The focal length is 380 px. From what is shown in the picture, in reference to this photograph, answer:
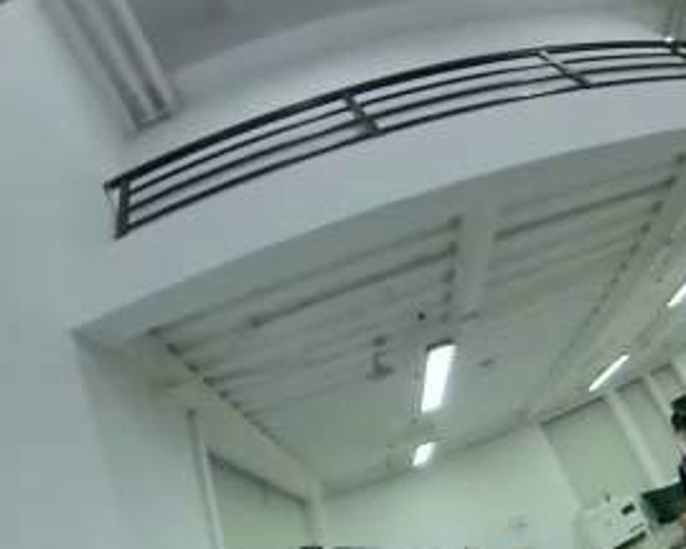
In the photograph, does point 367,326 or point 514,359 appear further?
point 514,359

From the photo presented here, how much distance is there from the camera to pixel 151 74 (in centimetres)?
300.6

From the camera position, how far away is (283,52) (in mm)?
3434

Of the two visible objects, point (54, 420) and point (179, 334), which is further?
point (179, 334)

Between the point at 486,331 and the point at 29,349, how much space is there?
3.313 m

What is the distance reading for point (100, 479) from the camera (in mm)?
1219

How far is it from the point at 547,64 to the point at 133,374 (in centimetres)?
346.3

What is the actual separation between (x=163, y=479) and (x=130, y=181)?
1.945 m

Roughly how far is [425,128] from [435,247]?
717 millimetres

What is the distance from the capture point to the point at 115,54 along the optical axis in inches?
108.19

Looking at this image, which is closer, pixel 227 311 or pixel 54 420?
pixel 54 420

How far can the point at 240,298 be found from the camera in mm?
2132

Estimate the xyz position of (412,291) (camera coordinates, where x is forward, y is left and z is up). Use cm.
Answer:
(259.4, -47.1, -10.4)

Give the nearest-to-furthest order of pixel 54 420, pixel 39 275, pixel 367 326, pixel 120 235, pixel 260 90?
pixel 54 420 < pixel 39 275 < pixel 120 235 < pixel 367 326 < pixel 260 90

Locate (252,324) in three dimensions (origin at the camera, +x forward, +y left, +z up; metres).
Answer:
(2.329, 0.560, -0.298)

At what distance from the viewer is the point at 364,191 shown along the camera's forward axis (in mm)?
1699

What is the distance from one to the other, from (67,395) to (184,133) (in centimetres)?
240.3

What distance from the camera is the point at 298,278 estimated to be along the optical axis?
7.157 feet

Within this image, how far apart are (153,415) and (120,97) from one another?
2.751 meters

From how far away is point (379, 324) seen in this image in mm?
2767

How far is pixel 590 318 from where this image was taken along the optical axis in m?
3.904

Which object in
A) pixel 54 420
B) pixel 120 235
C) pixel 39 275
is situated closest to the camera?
pixel 54 420

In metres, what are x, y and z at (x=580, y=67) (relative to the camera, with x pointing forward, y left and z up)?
(2.627, -1.768, 1.624)
